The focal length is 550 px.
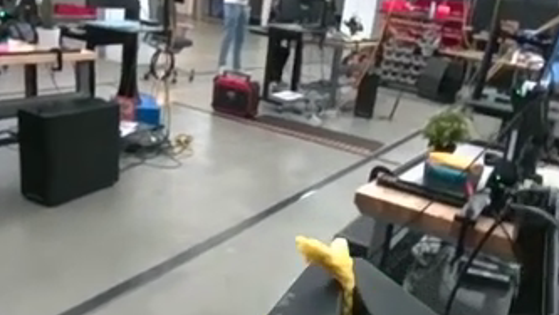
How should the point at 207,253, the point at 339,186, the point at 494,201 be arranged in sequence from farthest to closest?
the point at 339,186, the point at 207,253, the point at 494,201

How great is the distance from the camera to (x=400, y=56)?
584.5 centimetres

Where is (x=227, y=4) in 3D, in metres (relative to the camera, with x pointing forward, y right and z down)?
(5.854, -0.541, -1.610)

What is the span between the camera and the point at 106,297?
2.556m

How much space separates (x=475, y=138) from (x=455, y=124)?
6.23 inches

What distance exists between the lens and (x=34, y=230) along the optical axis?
3.093 m

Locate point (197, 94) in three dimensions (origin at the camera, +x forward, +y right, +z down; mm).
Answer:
(6173, -912, -696)

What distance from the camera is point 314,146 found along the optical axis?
17.478 feet

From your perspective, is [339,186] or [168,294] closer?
[168,294]

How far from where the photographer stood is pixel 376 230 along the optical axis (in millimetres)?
2018

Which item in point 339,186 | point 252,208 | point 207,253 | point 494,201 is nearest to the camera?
point 494,201

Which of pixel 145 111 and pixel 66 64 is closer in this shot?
pixel 66 64

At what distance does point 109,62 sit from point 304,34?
6.455ft

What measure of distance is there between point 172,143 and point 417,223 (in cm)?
340.1

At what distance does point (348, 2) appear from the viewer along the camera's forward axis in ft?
19.211

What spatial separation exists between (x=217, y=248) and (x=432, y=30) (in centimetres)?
363.6

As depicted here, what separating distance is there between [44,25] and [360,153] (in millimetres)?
2938

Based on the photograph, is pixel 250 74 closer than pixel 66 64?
No

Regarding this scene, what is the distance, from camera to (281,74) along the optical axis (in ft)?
20.305

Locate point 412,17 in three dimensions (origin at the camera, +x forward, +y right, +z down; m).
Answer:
(5.657, 1.375, -1.442)

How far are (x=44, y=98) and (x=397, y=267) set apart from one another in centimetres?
250.0

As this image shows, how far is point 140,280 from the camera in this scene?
2.718 meters

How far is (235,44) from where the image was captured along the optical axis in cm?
605.1
